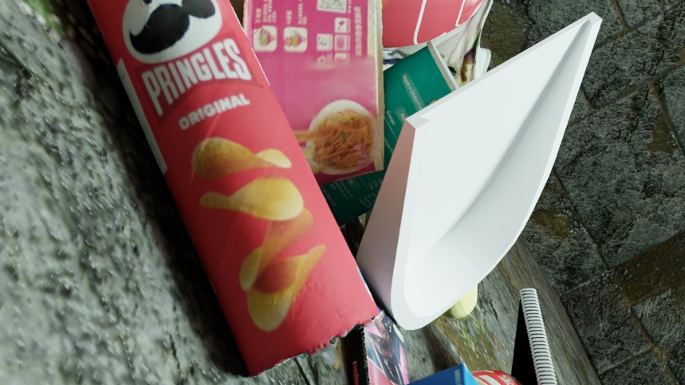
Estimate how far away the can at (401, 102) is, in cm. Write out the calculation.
Edge pixels: (438, 53), (329, 208)
Actual size ≈ 15.7 cm
Size in pixels = √((438 - 329)² + (208 - 53)²) = 189 px
Focal length ≈ 730 px
Distance from the camera = focal length × actual size / size in pixels = 730 × 15.7 / 189 = 60.6 cm
